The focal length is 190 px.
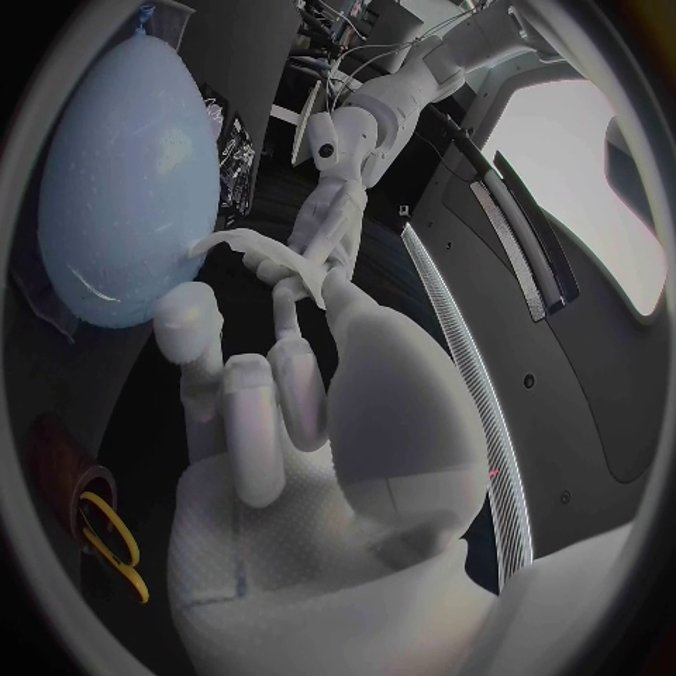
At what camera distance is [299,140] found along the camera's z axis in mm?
1022

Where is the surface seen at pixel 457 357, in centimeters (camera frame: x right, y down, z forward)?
(112.0, 14.3, 148.7)

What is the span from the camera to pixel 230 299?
73.8cm

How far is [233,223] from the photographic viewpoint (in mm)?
499

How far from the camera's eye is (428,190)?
7.903 ft

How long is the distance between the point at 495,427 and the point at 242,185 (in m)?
1.799

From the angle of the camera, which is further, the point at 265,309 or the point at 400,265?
the point at 400,265

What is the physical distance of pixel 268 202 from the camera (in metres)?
1.334

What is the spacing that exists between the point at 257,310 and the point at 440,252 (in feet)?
7.416

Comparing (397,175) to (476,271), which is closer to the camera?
(476,271)

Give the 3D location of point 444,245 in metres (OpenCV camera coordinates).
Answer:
(1.393, -0.913, 2.019)

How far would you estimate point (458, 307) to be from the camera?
5.562 feet

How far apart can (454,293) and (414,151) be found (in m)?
1.824

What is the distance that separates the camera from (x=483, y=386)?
120.9cm

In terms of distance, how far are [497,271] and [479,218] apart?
58.5 cm

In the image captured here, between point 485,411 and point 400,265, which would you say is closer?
point 485,411

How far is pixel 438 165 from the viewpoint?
2194 millimetres

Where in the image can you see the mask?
[275, 251]
